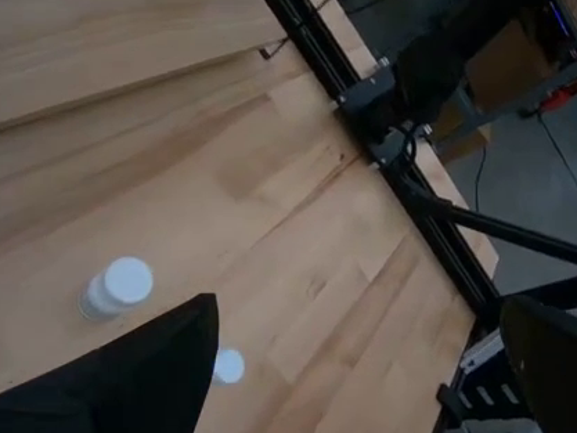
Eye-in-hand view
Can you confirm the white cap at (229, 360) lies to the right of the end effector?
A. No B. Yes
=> A
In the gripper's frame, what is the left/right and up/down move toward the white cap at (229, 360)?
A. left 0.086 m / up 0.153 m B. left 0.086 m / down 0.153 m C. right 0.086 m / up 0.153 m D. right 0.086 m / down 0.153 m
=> B
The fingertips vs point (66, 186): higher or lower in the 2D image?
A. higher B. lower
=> B
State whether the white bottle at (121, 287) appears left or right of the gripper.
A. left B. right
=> A
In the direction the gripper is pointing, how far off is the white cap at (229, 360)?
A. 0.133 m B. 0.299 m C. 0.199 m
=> C
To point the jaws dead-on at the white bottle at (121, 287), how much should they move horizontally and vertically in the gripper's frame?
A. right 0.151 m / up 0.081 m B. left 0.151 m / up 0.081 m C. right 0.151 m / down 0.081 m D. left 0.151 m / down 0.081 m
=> D
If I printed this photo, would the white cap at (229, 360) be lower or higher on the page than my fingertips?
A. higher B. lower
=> B
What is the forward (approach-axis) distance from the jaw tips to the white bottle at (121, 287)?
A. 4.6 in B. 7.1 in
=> B
